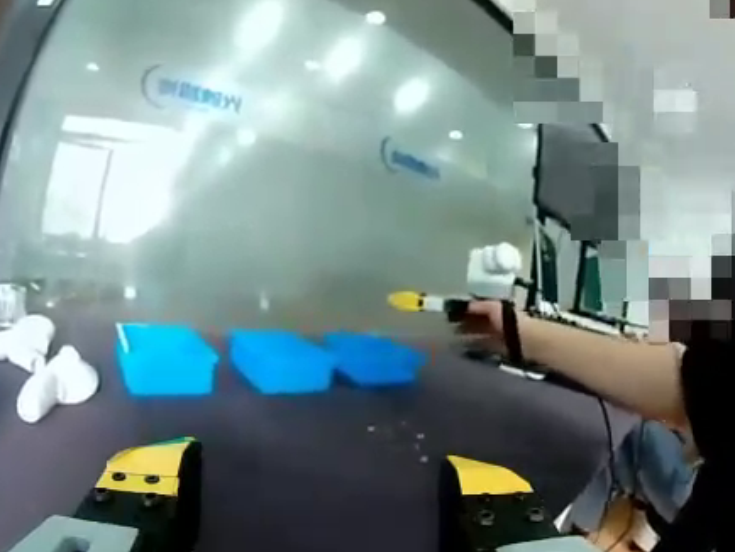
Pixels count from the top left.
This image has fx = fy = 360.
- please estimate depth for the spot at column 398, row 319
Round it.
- Its depth is about 106 cm.
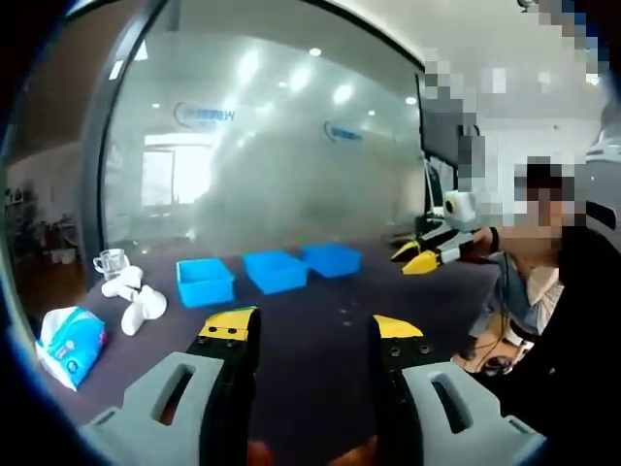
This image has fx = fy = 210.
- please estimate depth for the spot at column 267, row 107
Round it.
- Its depth is about 70 cm.
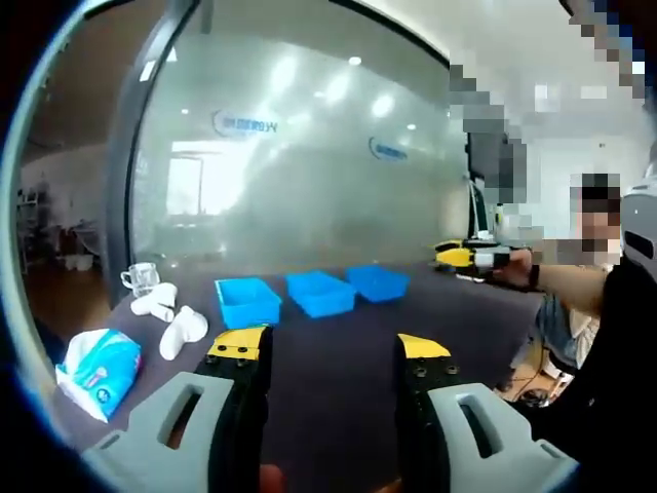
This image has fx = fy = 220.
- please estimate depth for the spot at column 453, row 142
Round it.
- Its depth is about 114 cm.
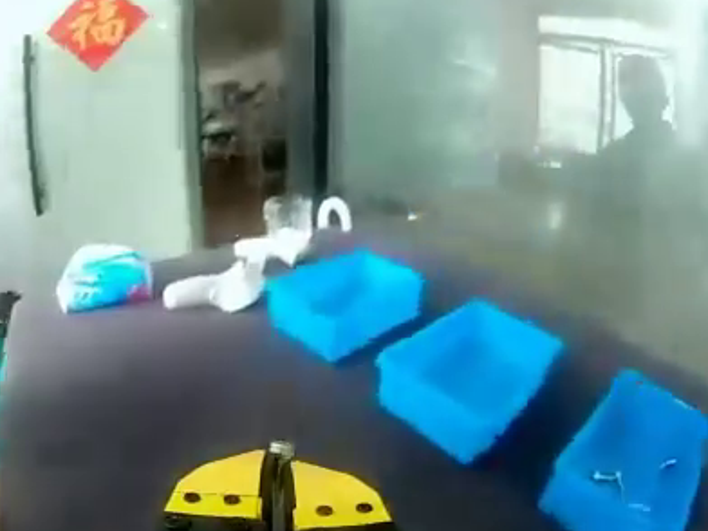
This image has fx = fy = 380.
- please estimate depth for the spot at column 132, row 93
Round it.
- Its depth is about 130 cm.
